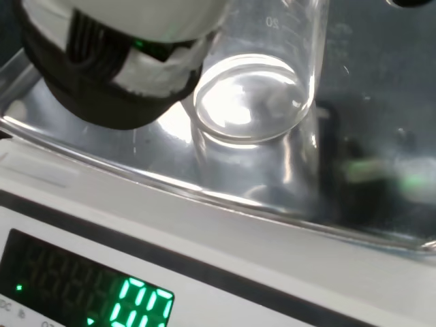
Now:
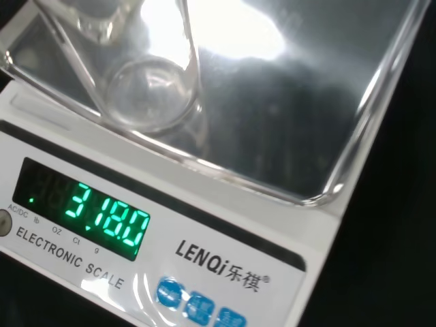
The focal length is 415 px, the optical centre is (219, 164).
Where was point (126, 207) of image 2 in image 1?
[141, 286]
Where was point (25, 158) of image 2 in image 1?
[11, 230]
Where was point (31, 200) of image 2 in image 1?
[19, 288]
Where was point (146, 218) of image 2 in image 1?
[168, 300]
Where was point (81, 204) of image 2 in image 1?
[82, 287]
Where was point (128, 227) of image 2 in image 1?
[144, 317]
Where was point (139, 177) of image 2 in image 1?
[156, 240]
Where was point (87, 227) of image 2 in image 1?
[89, 321]
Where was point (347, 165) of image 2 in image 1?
out of view
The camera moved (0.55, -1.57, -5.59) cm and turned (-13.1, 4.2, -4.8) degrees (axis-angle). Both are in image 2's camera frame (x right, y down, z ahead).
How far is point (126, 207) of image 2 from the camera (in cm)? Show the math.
Same point in image 1: (141, 286)
Lens distortion: small
Corrected for the turn = (141, 286) rotated by (13.1, -4.2, 4.8) degrees = (107, 181)
Disparity in y = 181 − 207 = -26 px
Pixels from centre = 181 − 164 = 17 px
Depth = (focal length × move down − pixels from centre × move ahead) ÷ disparity = (415 × (-1.57) − 17 × (-5.59)) ÷ (-26) = (-651.55 − (-95.03)) ÷ (-26) = -556.52 ÷ (-26) = 21.4 cm
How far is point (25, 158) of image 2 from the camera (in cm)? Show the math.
Same point in image 1: (11, 230)
Lens distortion: small
Corrected for the turn = (11, 230) rotated by (13.1, -4.2, 4.8) degrees = (-28, 116)
Disparity in x = -28 − 25 = -53 px
Pixels from centre = -28 − 219 = -247 px
Depth = (focal length × move right − pixels from centre × move ahead) ÷ disparity = (415 × 0.55 − (-247) × (-5.59)) ÷ (-53) = (228.25 − 1380.73) ÷ (-53) = -1152.48 ÷ (-53) = 21.7 cm
